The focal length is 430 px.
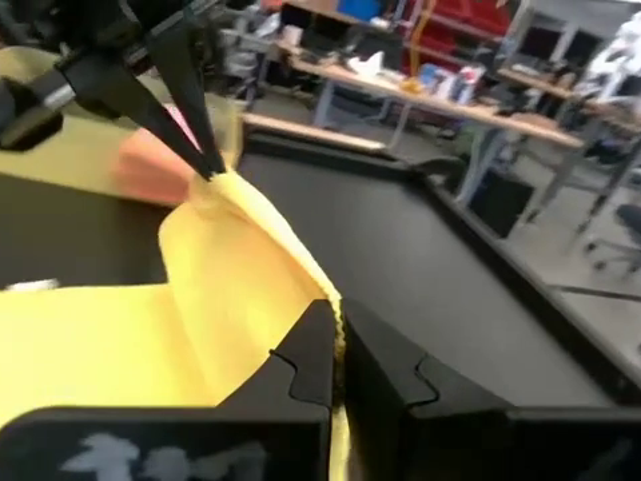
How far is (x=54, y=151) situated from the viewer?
0.352 metres

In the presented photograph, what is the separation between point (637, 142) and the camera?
3358 millimetres

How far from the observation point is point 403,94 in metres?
2.183

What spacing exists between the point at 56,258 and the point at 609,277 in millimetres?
3489

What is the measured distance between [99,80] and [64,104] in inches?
1.24

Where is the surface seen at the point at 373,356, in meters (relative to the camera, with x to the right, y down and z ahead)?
(0.009, 0.020, 0.074)

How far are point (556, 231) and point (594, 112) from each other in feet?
2.961

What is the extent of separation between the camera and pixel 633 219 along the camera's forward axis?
2991mm

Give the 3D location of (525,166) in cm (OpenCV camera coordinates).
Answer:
(180.9, -65.6, 396.5)

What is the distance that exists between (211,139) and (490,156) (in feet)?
9.904

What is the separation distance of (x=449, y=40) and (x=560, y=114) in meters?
1.298

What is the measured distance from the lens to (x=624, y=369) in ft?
1.249

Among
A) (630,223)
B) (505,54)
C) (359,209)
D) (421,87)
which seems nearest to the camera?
(359,209)

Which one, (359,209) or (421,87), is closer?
(359,209)

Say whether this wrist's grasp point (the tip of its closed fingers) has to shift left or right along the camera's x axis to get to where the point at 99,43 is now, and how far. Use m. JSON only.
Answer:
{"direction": "left", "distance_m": 0.111}

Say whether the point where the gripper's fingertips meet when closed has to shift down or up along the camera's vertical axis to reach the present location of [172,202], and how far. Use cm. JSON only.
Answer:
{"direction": "up", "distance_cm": 5.4}

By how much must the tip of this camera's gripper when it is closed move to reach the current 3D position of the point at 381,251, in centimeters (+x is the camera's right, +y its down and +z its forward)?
(6.0, -0.7, 35.2)

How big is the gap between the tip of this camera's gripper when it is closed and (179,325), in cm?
19.3

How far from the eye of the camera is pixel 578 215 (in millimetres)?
4036

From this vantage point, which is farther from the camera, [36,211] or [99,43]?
[36,211]

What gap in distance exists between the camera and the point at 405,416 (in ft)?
0.197

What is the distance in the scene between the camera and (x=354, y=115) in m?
3.496

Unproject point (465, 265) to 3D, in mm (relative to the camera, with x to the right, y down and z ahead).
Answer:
(161, 28, 498)

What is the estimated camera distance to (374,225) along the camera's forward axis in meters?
0.512

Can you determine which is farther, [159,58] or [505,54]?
[505,54]

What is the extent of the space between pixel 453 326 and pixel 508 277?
146 millimetres

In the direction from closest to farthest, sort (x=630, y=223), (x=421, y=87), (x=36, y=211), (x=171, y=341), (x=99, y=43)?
(x=99, y=43), (x=171, y=341), (x=36, y=211), (x=421, y=87), (x=630, y=223)
